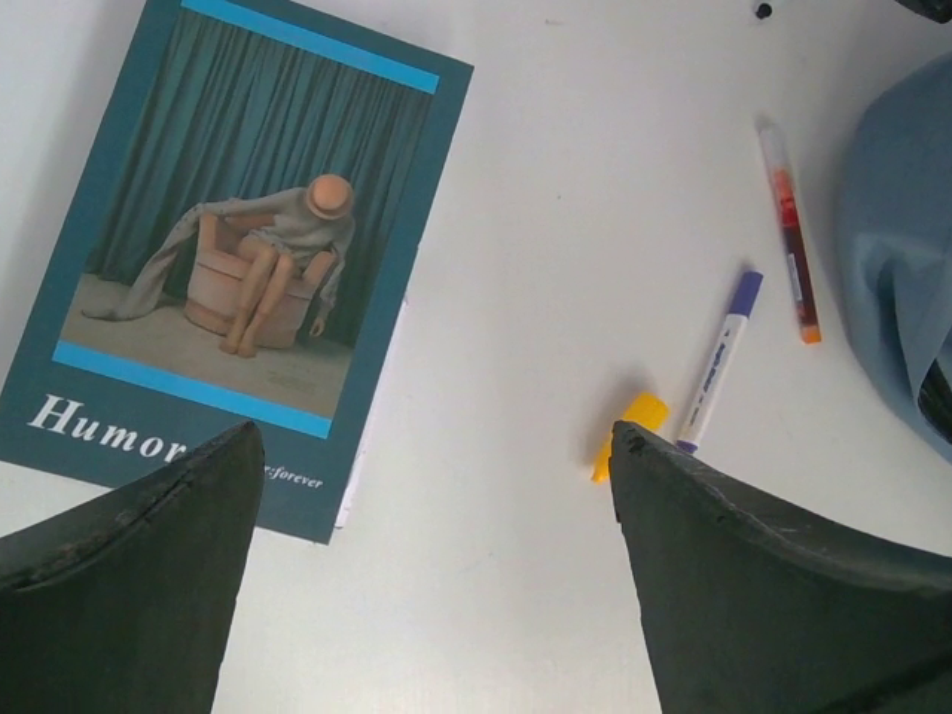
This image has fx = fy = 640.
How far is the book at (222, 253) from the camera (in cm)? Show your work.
Physical size ~ 17.7 cm
Opposite edges: (69, 210), (401, 304)
Size in pixels = sqrt((401 - 69)**2 + (304 - 210)**2) = 345 px
Distance = focal length * physical size / size in pixels = 640 * 17.7 / 345 = 32.8 cm
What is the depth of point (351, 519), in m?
0.361
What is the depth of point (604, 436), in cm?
38.4
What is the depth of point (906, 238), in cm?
34.9
